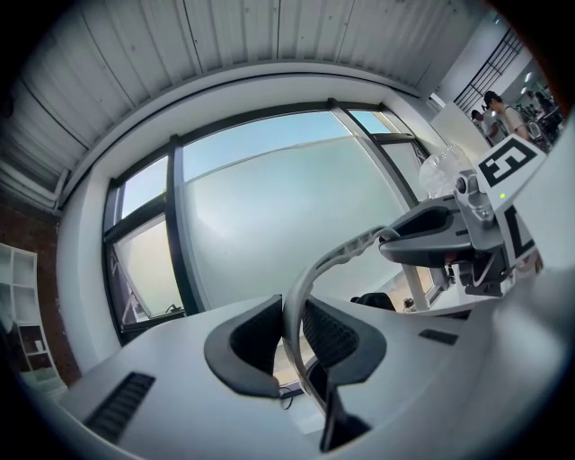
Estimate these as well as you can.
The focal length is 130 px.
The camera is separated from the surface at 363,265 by 79cm.
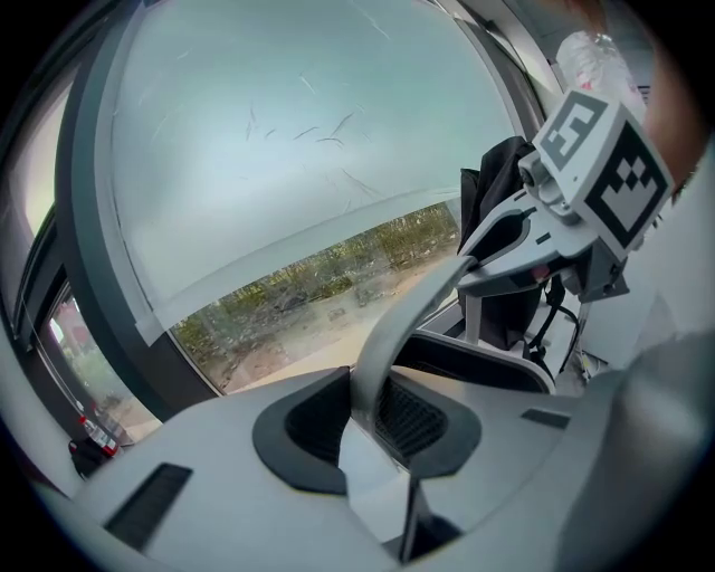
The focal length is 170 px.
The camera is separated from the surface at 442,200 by 40cm.
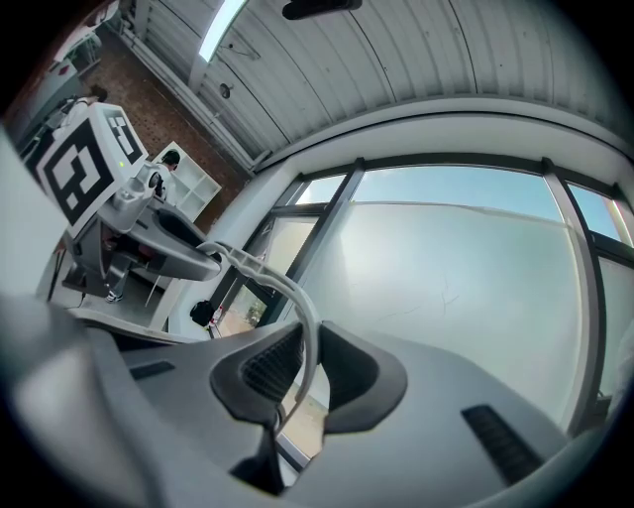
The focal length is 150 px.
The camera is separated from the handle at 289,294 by 10cm.
